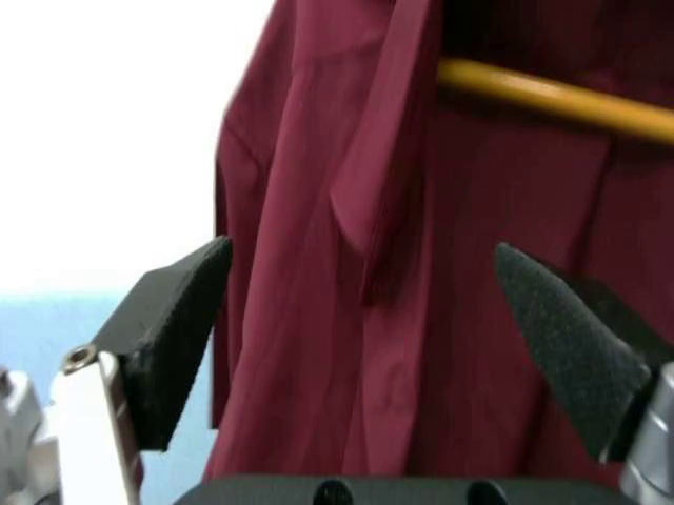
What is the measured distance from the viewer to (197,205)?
592 millimetres

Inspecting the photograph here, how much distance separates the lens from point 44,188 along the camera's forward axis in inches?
20.81

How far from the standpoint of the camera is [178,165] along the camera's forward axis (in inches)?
22.87

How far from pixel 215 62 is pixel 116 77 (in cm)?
15.1

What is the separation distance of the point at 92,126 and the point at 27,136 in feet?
0.287

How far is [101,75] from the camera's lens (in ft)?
1.738

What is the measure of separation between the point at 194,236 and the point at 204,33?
0.831 ft

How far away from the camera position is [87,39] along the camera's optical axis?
1.701 ft

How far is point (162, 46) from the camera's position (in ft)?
1.799

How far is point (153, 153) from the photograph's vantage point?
22.32 inches

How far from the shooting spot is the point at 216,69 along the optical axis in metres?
0.575

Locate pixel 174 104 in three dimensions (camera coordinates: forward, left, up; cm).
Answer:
(56.7, 26.4, 18.5)

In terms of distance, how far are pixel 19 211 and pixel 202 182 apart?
0.882 ft

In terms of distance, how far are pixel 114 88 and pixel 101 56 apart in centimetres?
3.8

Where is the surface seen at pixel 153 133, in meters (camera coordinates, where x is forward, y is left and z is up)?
(0.562, 0.297, 0.149)

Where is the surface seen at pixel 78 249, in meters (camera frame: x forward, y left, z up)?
(0.546, 0.409, 0.005)

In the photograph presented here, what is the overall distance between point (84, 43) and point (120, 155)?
129mm

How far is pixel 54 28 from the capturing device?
507 millimetres
